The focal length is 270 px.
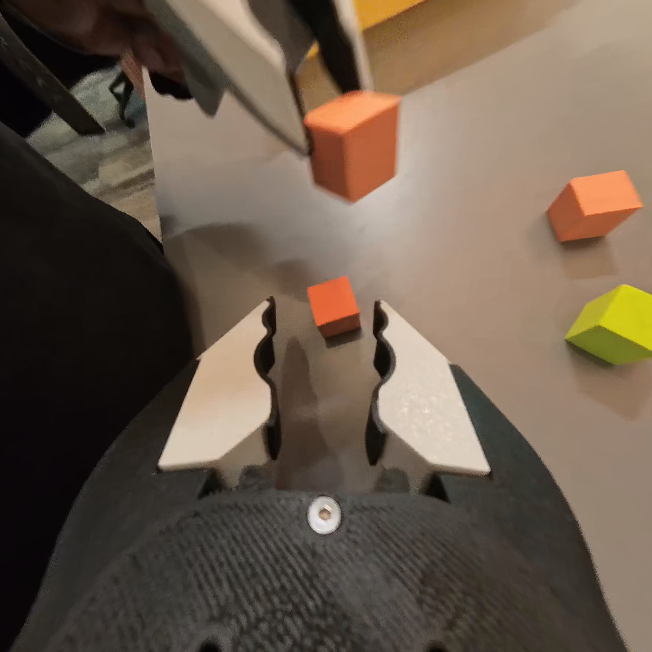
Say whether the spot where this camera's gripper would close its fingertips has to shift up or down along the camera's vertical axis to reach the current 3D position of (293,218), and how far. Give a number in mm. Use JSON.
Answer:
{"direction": "up", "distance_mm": 70}

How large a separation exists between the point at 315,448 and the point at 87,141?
299.8 cm

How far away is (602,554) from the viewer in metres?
0.120

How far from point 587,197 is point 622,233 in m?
0.040

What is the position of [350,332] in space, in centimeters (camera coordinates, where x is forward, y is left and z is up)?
(17.7, -1.6, -0.4)

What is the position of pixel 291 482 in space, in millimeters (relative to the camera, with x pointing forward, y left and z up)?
(154, 19, -88)

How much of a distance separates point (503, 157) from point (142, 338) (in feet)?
0.880

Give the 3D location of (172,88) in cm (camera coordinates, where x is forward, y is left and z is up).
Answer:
(17.0, 9.6, 14.8)

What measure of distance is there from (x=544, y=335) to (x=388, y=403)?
5.19 inches

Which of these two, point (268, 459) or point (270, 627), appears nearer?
point (270, 627)

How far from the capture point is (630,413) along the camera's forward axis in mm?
135

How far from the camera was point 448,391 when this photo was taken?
0.265 feet

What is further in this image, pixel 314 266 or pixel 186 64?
pixel 314 266

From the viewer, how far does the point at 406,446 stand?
66 millimetres

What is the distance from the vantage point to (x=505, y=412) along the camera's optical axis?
14.6 centimetres

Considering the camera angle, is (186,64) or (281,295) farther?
(281,295)

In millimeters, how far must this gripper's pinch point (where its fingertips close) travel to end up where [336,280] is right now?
16

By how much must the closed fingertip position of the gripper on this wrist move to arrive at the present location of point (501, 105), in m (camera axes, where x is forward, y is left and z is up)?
(0.058, -0.136, 0.156)

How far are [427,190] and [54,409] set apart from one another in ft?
0.796

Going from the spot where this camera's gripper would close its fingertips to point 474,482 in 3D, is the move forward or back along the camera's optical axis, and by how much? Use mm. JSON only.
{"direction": "back", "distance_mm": 94}

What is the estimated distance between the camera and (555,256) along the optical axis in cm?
16.7

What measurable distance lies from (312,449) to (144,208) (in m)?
2.088

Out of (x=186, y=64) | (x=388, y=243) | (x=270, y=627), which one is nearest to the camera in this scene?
(x=270, y=627)

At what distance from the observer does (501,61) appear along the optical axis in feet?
0.738

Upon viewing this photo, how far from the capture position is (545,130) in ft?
0.645

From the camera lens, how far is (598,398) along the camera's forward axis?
140 mm

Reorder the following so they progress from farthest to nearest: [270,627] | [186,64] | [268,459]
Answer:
[186,64]
[268,459]
[270,627]
